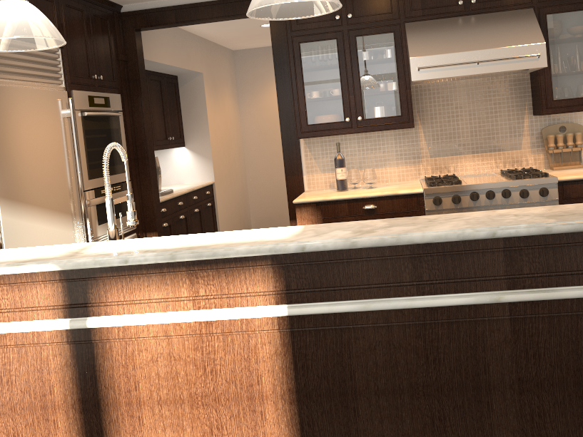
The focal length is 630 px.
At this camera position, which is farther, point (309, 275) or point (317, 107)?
point (317, 107)

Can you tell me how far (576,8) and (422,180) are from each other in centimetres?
170

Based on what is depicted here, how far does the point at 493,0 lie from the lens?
4.43m

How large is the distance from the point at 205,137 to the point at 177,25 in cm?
220

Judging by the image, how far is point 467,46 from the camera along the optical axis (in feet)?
14.0

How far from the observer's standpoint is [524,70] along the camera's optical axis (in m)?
4.69

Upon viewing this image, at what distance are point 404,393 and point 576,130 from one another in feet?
11.7

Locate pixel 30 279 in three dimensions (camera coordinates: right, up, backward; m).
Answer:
(-0.81, -0.18, -2.01)

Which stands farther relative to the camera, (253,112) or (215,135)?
(253,112)

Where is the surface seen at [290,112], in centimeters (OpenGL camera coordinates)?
(-1, 86, -510)

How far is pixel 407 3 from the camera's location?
4540 mm

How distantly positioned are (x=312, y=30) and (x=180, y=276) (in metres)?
3.21

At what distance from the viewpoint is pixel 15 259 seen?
208 cm

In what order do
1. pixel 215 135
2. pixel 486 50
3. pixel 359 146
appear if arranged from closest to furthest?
pixel 486 50 < pixel 359 146 < pixel 215 135

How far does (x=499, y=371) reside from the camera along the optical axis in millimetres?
1829

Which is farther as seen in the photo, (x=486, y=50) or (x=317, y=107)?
(x=317, y=107)

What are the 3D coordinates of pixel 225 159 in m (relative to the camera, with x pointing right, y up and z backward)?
(-0.83, 0.74, -7.86)

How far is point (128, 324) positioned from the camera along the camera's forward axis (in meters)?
1.97

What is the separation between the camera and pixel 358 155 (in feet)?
16.6

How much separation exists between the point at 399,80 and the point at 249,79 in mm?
4358

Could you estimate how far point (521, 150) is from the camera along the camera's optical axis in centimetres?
486

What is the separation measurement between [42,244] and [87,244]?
6.20 ft

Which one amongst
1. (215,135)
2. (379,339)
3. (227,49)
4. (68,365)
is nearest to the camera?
(379,339)
